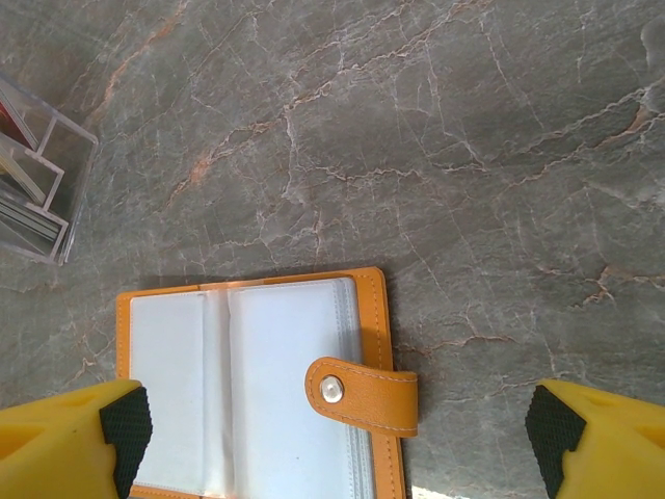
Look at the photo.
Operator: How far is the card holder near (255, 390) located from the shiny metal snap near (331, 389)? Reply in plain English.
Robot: Straight line: 0.050 m.
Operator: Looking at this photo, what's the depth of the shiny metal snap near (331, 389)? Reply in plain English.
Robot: 0.145 m.
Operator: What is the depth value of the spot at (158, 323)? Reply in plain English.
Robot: Depth: 0.211 m.
